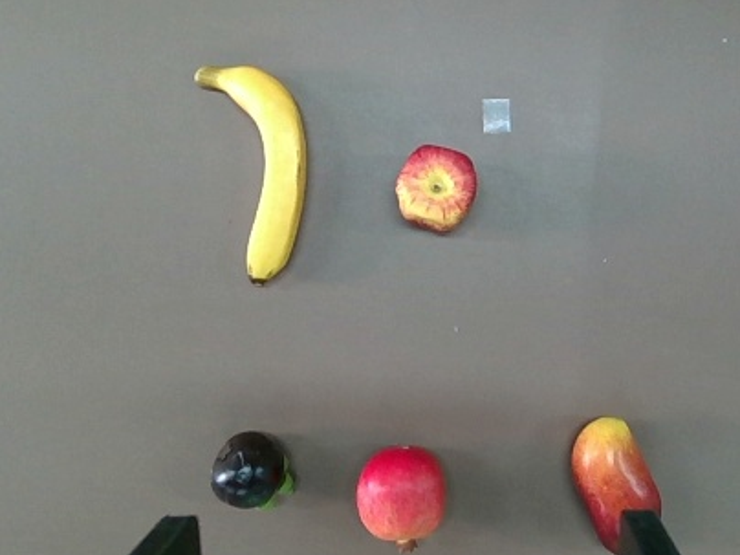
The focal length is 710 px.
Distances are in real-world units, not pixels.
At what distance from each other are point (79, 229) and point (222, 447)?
23.0 centimetres

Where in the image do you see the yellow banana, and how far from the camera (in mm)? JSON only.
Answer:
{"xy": [275, 171], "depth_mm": 603}

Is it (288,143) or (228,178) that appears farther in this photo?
(228,178)

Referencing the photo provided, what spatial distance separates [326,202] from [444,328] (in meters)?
0.153

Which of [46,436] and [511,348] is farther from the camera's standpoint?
[46,436]

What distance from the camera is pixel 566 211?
614 millimetres

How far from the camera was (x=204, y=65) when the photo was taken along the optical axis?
2.090 feet

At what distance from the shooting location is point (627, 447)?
58.3 centimetres

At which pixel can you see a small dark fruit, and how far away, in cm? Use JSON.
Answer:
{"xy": [250, 469], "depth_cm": 60.0}

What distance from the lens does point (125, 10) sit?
0.640 metres

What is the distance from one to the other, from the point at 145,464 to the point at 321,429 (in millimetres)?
161

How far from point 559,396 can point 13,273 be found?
0.496 metres

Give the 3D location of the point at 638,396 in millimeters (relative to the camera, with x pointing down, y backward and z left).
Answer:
(108, -619, -242)

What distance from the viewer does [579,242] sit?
615 millimetres

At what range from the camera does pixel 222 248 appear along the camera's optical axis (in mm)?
647

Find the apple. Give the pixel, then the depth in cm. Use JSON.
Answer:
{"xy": [438, 189], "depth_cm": 56.9}

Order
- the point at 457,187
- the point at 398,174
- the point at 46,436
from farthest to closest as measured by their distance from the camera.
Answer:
the point at 46,436 > the point at 398,174 > the point at 457,187

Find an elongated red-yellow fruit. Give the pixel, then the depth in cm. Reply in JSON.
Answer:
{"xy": [614, 482], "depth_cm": 57.4}

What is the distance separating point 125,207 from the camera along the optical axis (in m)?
0.653

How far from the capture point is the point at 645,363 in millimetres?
616

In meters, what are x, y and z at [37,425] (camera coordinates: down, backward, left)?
(0.132, -0.674, 0.293)
